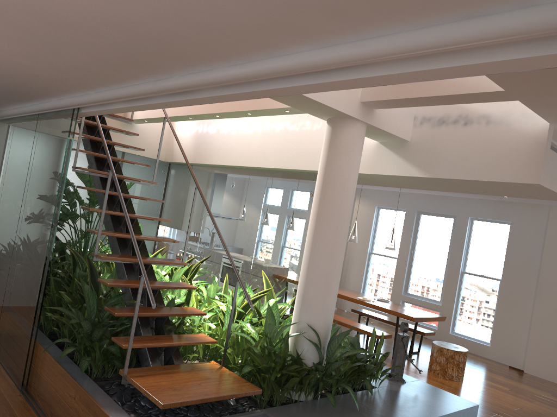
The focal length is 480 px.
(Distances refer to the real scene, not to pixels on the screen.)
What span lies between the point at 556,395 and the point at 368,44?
6771 millimetres

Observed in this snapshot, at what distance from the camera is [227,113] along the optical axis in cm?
508

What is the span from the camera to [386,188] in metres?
8.18

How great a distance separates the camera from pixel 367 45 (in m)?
1.57

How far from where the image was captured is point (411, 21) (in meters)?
1.43

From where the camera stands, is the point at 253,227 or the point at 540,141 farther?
the point at 253,227

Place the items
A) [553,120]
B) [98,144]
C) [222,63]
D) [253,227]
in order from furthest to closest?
[253,227], [98,144], [553,120], [222,63]

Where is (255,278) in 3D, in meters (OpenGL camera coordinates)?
(-0.27, -0.83, -5.70)

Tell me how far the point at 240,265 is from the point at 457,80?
358 centimetres

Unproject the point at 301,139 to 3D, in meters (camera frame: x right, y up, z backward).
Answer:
(0.25, 0.76, -5.27)

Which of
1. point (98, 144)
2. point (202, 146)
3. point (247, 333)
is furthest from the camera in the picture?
point (202, 146)

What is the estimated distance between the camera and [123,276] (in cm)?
390

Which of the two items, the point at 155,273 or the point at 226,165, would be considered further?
the point at 226,165

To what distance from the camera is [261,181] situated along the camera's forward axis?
5.88 m

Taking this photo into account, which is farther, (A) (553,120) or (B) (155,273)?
(B) (155,273)

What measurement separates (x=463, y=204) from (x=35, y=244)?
721 cm

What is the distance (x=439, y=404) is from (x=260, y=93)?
3.26 meters

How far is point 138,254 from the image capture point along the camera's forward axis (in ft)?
10.5

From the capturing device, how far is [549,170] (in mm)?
3871

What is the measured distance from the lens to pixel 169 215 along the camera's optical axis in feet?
24.1

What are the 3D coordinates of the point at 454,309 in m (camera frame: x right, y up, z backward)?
(3.17, -1.82, -8.68)

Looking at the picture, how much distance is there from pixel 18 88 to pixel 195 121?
331cm

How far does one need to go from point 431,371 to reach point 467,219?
3.29 metres
